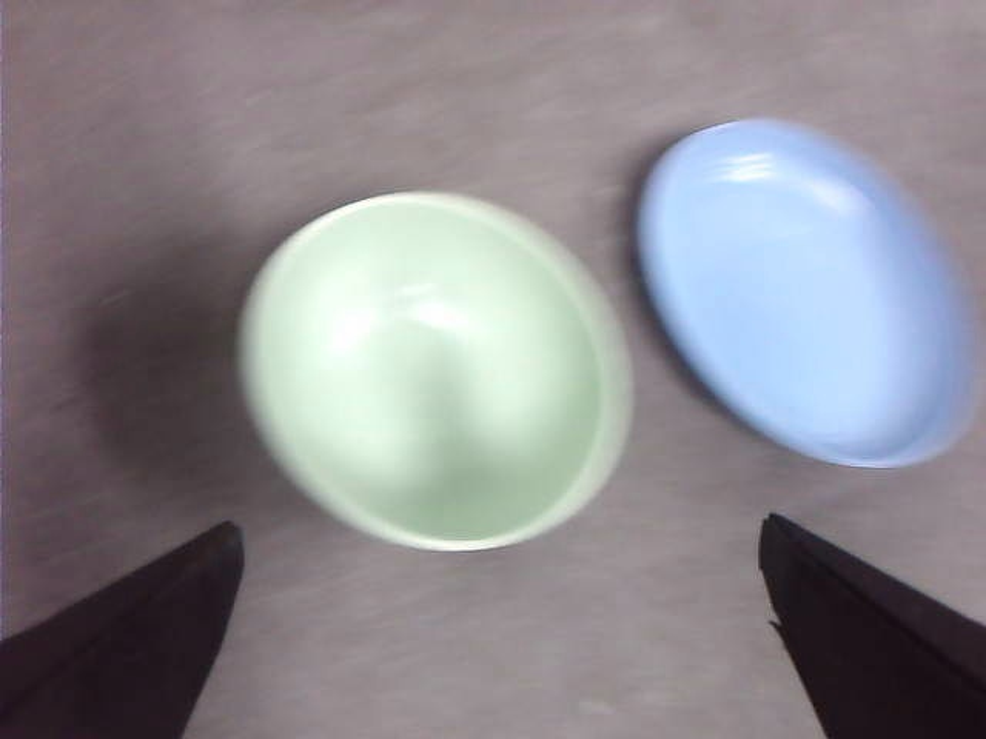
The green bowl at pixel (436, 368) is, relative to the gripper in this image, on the left.
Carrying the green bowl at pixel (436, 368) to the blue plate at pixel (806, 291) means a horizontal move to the right in the frame.
